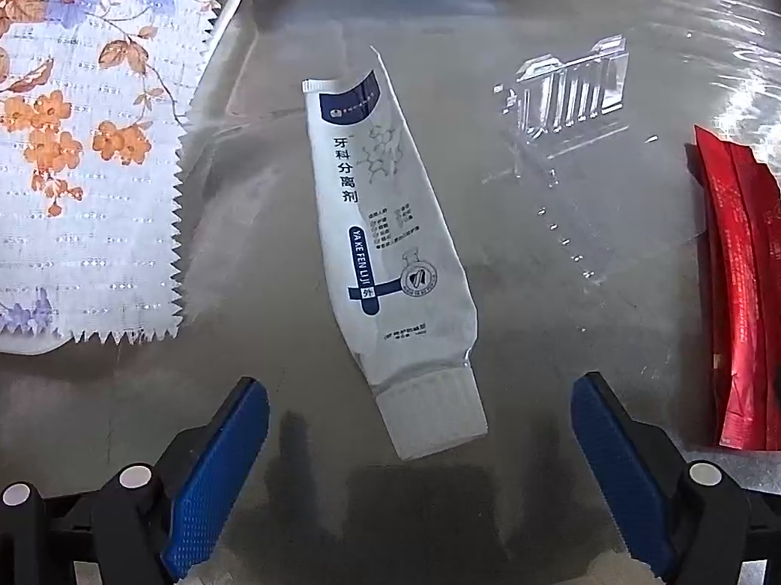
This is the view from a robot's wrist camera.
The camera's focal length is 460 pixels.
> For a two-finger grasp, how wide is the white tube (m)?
0.040 metres
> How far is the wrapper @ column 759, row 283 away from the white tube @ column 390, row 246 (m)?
0.138 metres
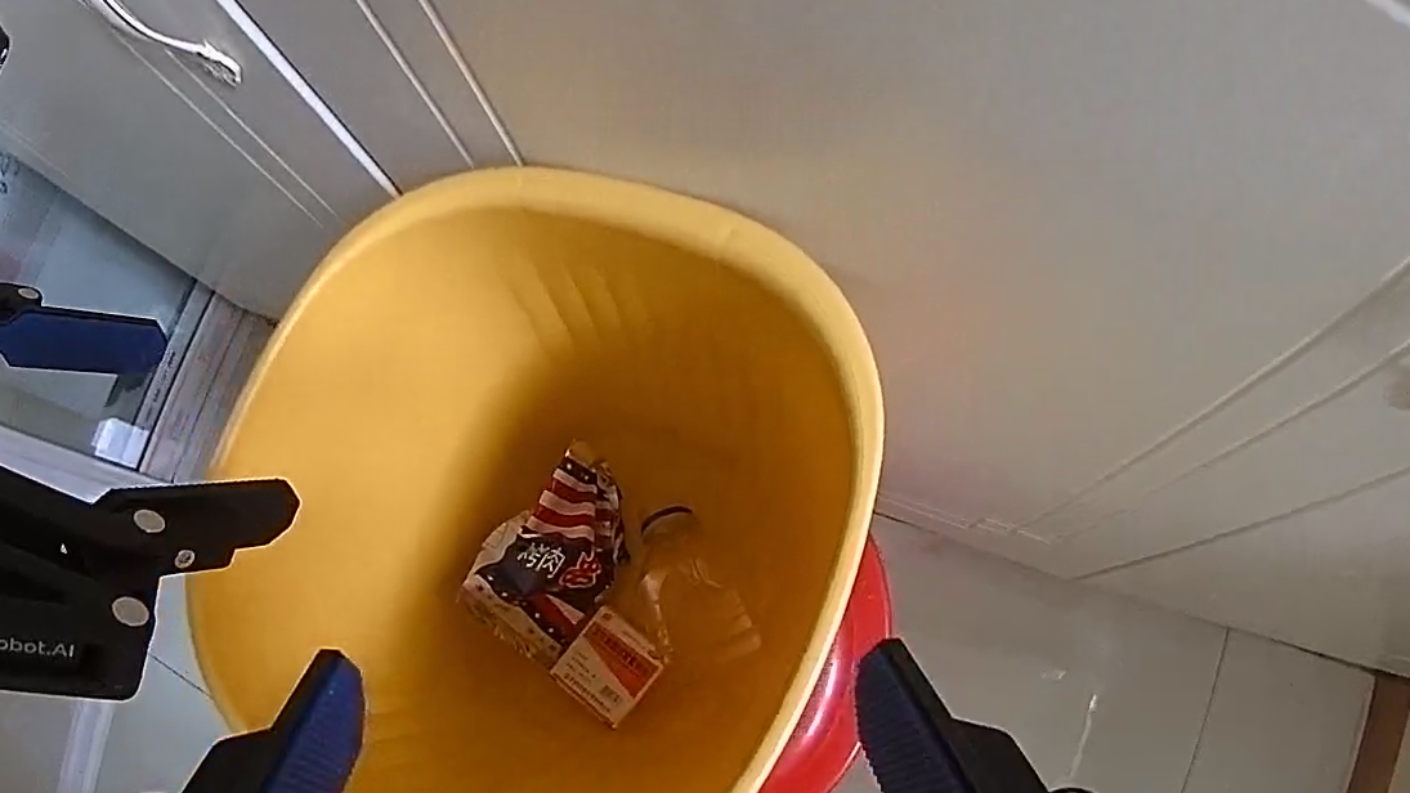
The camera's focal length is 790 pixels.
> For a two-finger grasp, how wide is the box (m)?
0.048 metres
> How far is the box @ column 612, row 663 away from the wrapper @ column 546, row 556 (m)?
0.069 metres
